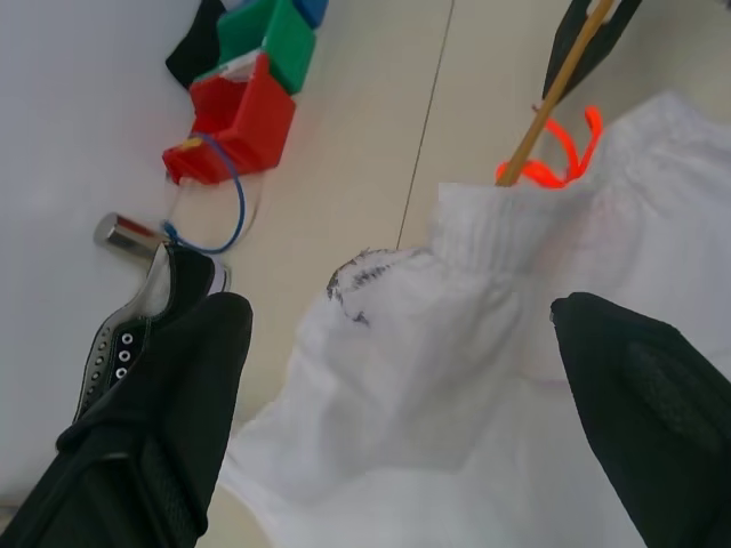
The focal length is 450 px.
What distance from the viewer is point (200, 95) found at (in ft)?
1.966

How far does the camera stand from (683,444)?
0.062m

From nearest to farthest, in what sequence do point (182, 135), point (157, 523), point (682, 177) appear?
point (157, 523), point (682, 177), point (182, 135)

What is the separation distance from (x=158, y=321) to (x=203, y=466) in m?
0.447

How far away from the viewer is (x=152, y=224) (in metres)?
0.616

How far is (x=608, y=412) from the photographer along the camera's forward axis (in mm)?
78

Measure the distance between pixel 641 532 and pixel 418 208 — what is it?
0.343 metres

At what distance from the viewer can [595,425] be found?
0.083m

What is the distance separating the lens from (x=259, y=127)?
0.514m

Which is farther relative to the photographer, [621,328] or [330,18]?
[330,18]

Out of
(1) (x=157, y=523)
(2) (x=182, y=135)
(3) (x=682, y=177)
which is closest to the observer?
(1) (x=157, y=523)

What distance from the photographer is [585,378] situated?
0.282 ft

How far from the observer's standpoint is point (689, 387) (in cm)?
6.3

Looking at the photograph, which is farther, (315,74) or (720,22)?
(315,74)

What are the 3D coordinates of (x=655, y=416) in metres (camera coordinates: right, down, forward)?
(0.043, 0.021, 0.066)

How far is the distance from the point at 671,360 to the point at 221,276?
0.469 metres

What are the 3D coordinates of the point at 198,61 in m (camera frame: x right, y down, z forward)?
(-0.243, -0.316, 0.652)

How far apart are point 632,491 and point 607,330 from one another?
0.027 metres

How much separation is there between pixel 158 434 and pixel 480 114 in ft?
1.338

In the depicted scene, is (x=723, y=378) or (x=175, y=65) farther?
(x=175, y=65)

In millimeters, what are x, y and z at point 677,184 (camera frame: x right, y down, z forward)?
(189, -56, 269)

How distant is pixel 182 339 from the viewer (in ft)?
0.252
